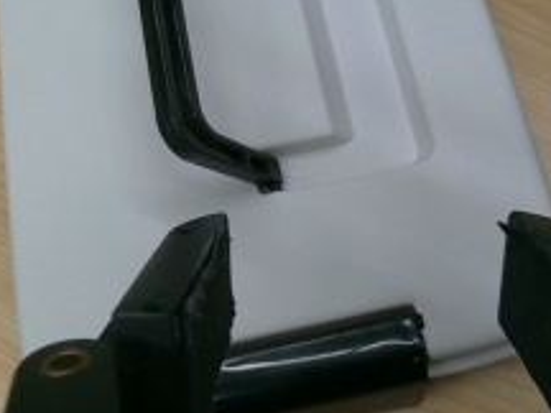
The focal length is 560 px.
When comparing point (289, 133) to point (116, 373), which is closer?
point (116, 373)

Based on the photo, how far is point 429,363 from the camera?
0.16 meters

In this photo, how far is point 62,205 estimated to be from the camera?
7.33 inches

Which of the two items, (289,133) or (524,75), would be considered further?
(524,75)

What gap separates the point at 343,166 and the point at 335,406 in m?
0.08

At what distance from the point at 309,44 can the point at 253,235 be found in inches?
2.81

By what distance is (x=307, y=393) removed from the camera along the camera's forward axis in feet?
0.52

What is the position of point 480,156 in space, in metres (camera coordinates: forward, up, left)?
(0.177, 0.016, -0.067)

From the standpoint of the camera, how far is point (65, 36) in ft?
0.67

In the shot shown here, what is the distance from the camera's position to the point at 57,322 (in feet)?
0.58

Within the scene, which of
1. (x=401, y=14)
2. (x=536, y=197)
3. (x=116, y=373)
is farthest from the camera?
(x=401, y=14)

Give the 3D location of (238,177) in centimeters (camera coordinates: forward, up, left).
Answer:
(17.1, 0.9, 1.1)

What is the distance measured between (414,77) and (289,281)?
8.2 cm

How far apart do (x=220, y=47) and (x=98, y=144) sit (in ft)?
0.18

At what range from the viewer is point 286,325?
16.8cm

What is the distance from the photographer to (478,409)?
0.18 meters

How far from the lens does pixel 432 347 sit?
16.1 cm
